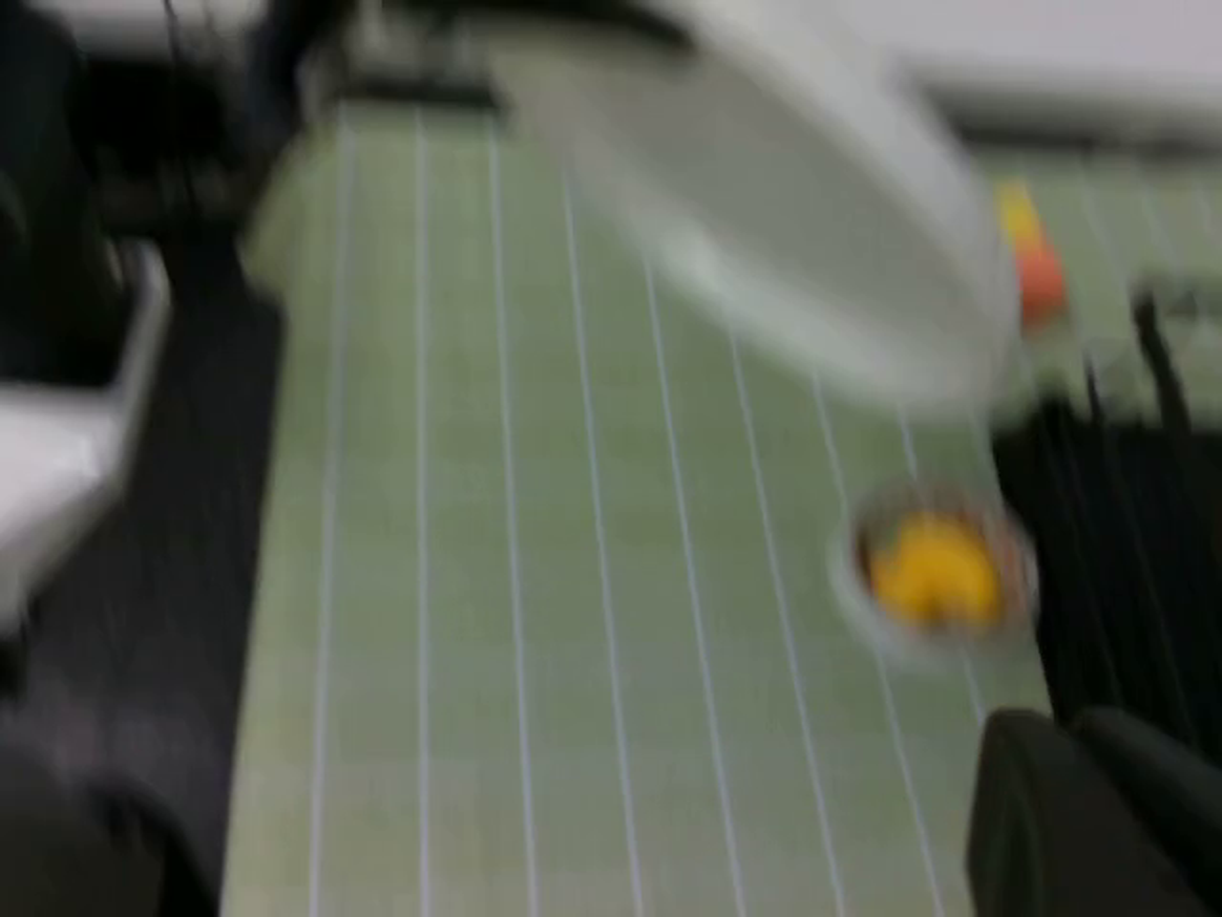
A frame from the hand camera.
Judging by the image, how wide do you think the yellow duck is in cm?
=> 6
